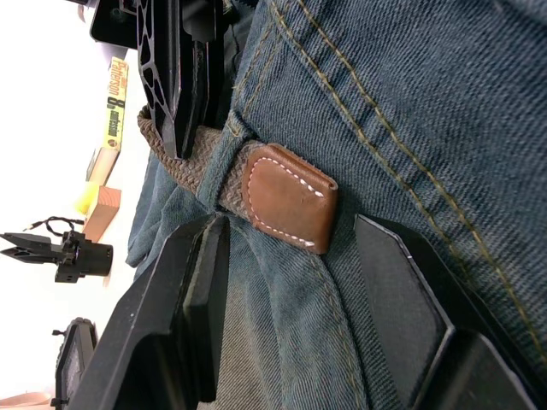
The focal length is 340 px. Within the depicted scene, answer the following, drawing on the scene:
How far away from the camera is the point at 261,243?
0.134m

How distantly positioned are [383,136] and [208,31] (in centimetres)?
9.3

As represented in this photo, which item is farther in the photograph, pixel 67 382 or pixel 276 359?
pixel 67 382

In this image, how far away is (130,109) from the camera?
0.605m

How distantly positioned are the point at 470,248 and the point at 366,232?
0.078 feet

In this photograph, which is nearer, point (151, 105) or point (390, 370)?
point (390, 370)

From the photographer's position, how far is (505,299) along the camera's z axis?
0.234 feet

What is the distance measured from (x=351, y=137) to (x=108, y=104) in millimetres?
670

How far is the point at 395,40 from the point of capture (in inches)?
3.33

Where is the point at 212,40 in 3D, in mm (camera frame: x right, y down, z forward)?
(-25, -69, 142)

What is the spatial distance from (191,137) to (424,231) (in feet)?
0.328

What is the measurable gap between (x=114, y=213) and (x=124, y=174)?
0.215 feet

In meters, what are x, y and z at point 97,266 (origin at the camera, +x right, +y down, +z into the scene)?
(-0.256, 0.093, 0.494)

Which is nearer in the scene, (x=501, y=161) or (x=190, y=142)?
(x=501, y=161)

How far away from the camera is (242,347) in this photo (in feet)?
0.455

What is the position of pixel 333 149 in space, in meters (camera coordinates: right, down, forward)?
(0.019, -0.017, 0.104)

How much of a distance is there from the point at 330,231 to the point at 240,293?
6.1 centimetres

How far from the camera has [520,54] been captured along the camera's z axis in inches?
2.60

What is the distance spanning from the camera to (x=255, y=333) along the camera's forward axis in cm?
13.4

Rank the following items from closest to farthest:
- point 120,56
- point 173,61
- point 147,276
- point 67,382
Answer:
point 147,276 → point 173,61 → point 67,382 → point 120,56

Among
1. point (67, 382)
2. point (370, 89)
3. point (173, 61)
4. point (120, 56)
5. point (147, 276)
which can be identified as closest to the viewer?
point (147, 276)

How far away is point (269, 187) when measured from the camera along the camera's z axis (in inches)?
4.61

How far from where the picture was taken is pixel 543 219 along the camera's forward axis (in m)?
0.065
